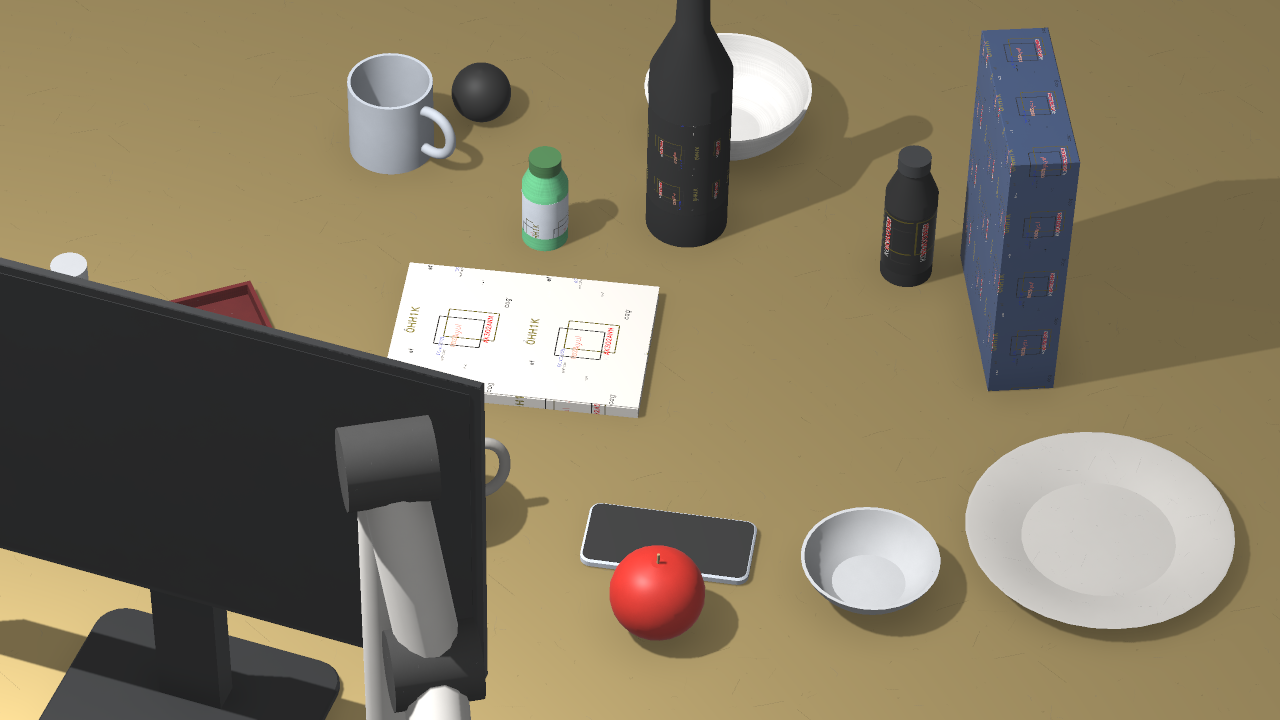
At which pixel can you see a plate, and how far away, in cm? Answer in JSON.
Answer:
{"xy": [1100, 530], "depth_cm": 373.9}

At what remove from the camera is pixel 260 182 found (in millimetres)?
4044

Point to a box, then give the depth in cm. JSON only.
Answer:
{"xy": [1019, 208], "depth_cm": 370.8}

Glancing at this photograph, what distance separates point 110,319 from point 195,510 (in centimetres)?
19.9

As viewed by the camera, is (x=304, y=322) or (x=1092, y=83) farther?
(x=1092, y=83)

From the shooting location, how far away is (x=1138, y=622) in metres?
3.647

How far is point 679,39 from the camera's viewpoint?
384.5 cm

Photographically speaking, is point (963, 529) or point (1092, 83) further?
point (1092, 83)

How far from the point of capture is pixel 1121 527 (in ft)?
12.278

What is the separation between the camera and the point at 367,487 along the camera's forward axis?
3072 millimetres

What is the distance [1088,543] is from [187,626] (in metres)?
0.789

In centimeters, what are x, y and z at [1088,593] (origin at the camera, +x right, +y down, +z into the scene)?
(38.3, 20.0, 368.7)

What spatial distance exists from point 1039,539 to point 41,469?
0.880 meters

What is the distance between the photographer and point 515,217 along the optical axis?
158.12 inches

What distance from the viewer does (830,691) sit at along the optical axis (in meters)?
3.608

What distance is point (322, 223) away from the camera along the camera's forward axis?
4006mm

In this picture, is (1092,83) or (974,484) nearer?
(974,484)

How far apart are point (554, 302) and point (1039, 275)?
0.453 meters

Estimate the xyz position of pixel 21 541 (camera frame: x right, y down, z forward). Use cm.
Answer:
(-50.1, 14.7, 349.0)
